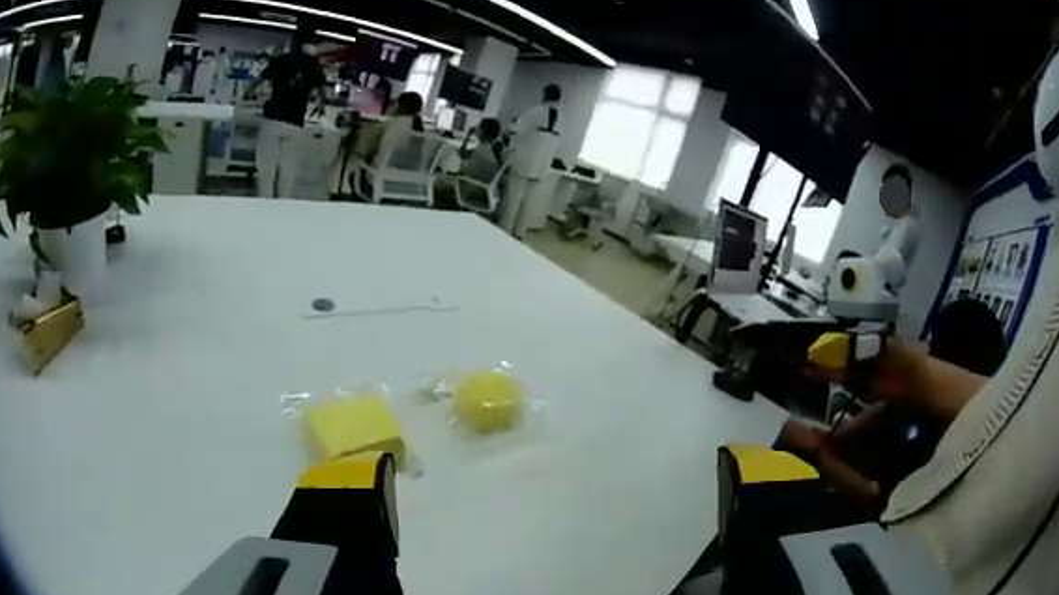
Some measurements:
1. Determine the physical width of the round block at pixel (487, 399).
The round block at pixel (487, 399): about 9.4 cm.
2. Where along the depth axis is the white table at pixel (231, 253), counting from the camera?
Depth: 56.8 cm.
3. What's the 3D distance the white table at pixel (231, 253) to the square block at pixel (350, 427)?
roughly 52.6 cm
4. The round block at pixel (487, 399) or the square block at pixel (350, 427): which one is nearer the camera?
The closer one is the square block.
